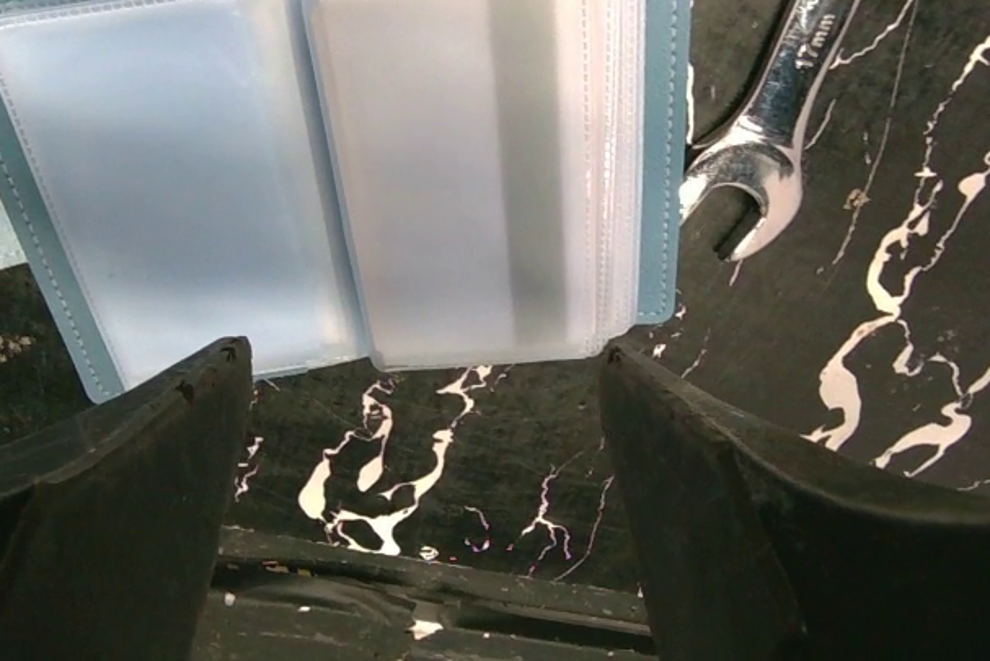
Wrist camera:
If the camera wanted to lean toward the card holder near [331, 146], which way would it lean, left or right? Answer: Left.
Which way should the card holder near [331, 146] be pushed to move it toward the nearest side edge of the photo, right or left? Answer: Left.
